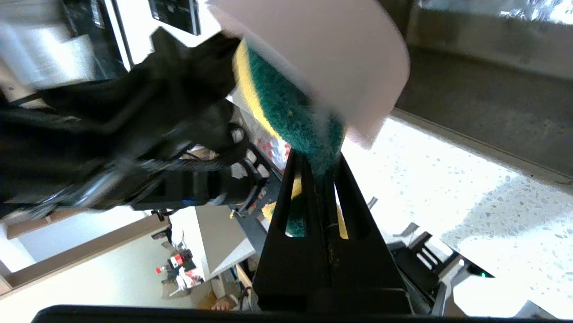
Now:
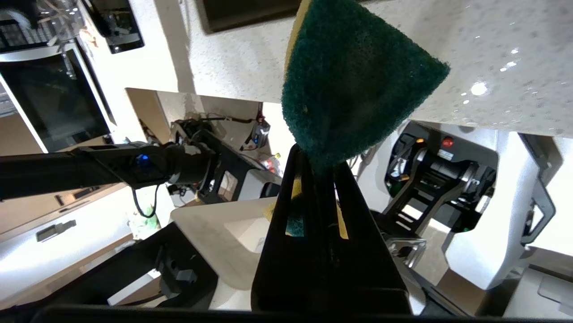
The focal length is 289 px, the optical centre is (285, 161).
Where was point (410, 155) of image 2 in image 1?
hidden
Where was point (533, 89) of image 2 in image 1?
out of view
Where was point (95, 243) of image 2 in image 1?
hidden
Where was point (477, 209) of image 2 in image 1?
hidden
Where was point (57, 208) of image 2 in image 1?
hidden
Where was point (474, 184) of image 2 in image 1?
hidden
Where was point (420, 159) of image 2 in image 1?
hidden
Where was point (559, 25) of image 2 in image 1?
out of view
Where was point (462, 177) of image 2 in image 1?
hidden
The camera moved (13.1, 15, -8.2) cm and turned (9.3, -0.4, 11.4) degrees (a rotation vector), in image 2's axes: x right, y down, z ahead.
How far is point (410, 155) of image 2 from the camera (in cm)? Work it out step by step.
Match in image 1: hidden, so can't triangulate
Depth: about 99.7 cm
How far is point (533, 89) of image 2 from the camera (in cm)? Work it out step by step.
Match in image 1: out of view, so can't triangulate
Depth: about 18.2 cm
